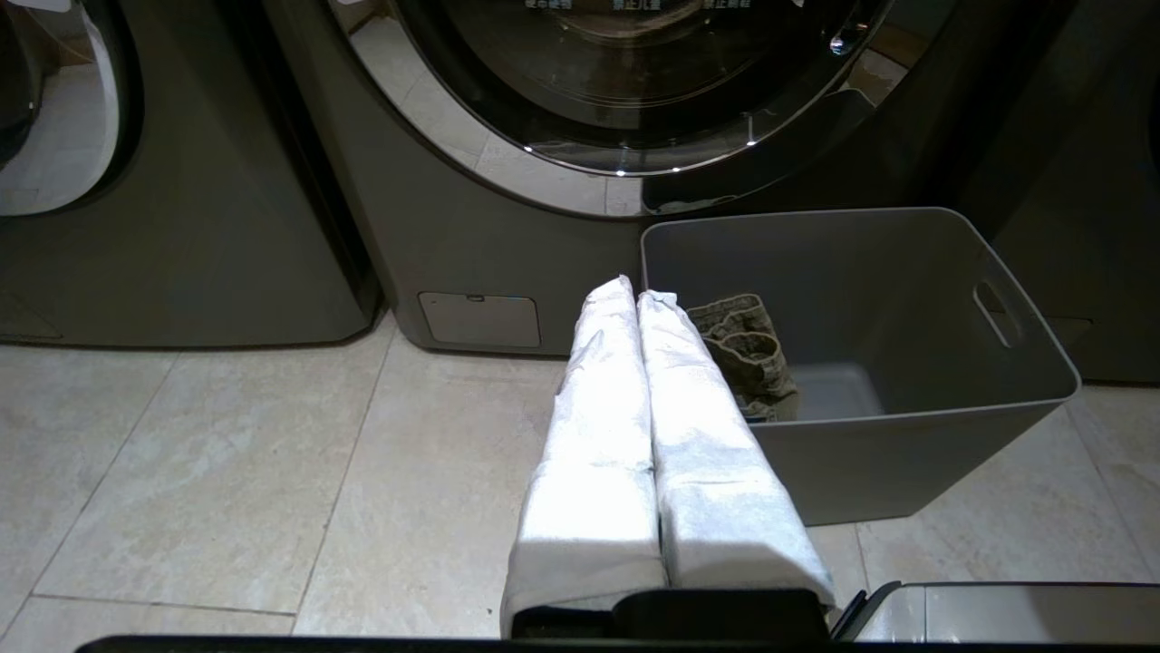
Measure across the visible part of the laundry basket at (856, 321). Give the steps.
Real size ~ 32.8 cm
Opposite edges: (784, 214), (962, 477)
Apparent size = sqrt((962 - 784)**2 + (477 - 214)**2) = 318 px
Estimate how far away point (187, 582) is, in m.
0.687
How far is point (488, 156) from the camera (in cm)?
58.2
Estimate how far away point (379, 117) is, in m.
0.570
